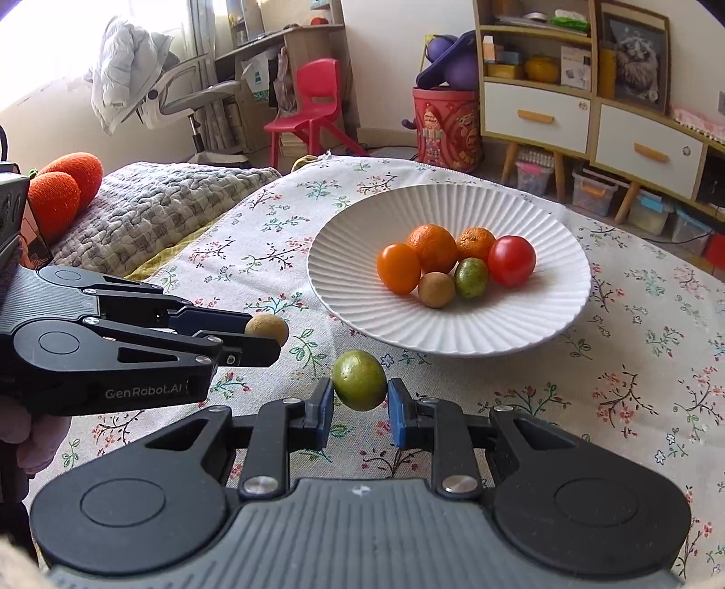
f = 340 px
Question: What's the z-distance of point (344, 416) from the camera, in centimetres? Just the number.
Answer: 19.4

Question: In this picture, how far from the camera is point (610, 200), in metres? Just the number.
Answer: 0.860

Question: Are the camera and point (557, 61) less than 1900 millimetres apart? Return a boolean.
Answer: True

